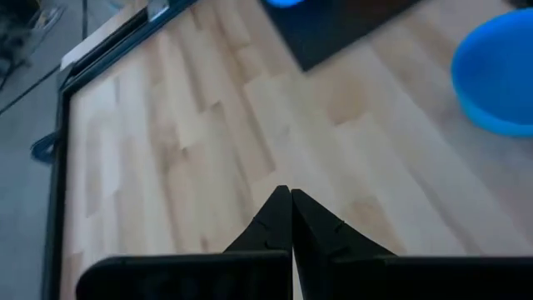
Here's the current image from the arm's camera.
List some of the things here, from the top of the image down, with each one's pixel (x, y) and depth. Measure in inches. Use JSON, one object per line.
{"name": "black mat", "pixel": [313, 31], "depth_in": 15.7}
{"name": "blue round object", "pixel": [492, 68], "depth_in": 10.7}
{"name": "black object", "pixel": [42, 150], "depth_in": 22.0}

